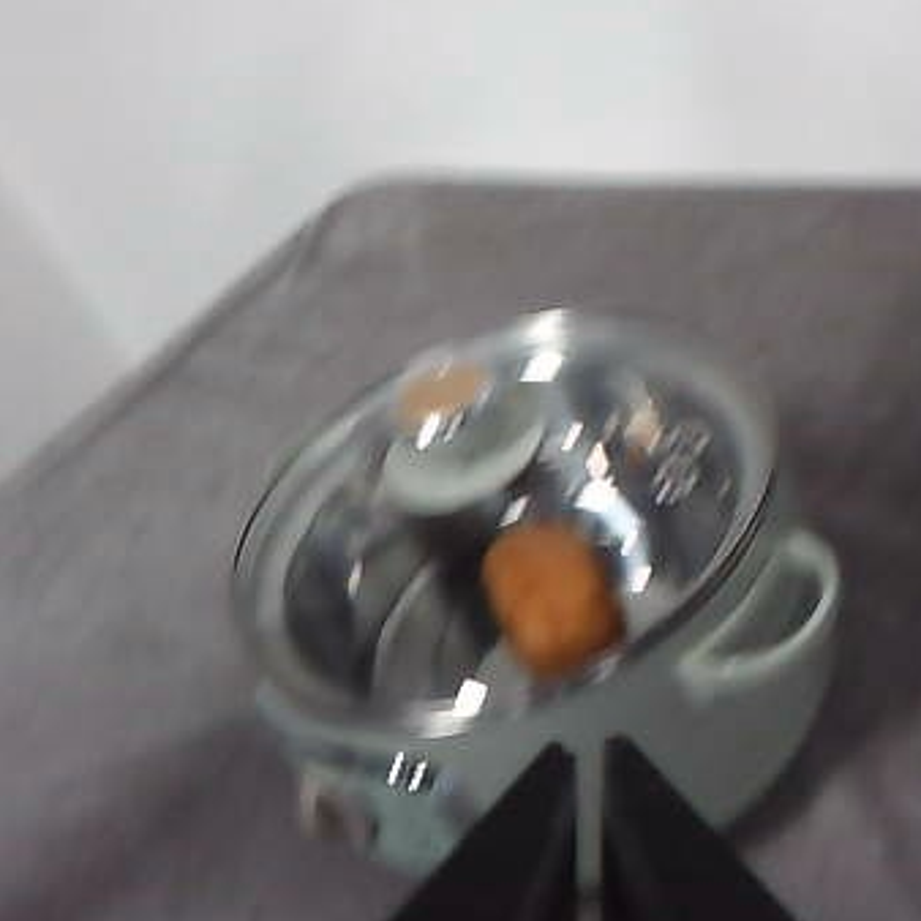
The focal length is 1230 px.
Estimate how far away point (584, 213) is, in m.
0.972
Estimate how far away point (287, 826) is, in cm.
60.1
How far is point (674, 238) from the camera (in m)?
0.903
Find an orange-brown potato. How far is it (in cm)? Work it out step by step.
Position in the image: (546, 584)
Edges: (500, 620), (600, 570)
Span in pixels = sqrt((600 - 500)^2 + (620 - 570)^2) = 112 px
True span ≈ 4.7 cm
Depth = focal length * true span / span in pixels = 1230 * 4.7 / 112 = 51.6 cm
